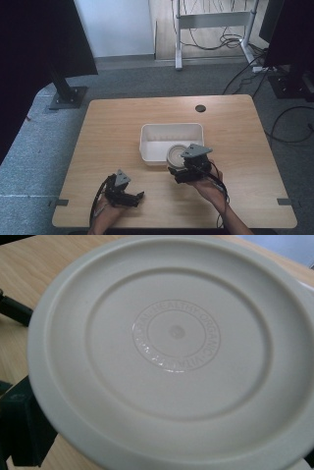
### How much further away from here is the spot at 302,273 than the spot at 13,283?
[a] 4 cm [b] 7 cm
b

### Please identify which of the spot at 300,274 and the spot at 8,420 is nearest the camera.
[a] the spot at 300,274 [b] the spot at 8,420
b

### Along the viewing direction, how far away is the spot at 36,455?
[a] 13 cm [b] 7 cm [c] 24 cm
b

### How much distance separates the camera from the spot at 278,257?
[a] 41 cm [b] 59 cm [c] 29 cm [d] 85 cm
a

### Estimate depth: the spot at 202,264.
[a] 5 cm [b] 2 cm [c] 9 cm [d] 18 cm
c

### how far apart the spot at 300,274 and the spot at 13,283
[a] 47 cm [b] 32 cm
a

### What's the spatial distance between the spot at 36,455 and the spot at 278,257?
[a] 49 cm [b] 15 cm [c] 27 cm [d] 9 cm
a

